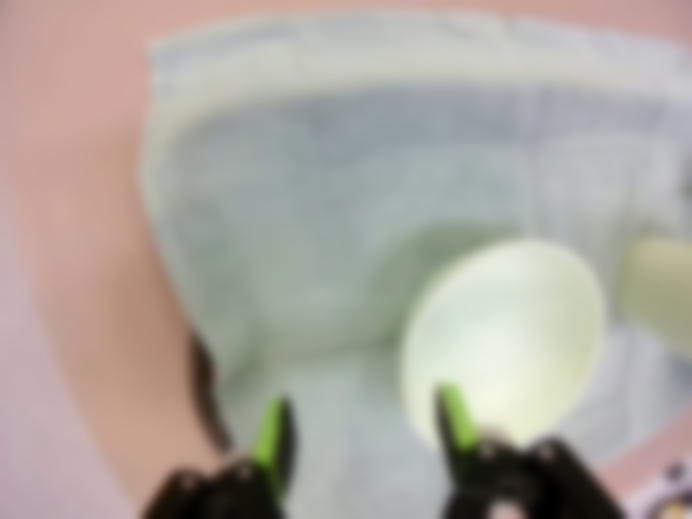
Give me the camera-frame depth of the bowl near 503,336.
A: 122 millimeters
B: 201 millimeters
B
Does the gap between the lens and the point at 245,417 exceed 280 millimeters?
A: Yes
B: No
B
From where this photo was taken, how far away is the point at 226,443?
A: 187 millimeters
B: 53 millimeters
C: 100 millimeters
A
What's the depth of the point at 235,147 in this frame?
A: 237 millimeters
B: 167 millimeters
B
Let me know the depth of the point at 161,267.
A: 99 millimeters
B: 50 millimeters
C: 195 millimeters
C
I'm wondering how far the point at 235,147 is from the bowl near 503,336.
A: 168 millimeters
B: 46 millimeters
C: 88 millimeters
A
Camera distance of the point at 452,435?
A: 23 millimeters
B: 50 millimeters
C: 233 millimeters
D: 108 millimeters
D
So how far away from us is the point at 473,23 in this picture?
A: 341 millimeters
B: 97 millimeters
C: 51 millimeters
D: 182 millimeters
D
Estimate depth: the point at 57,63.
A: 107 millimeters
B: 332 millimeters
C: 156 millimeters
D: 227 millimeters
C
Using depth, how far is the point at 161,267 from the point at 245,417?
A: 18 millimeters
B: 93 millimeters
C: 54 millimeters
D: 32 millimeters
B
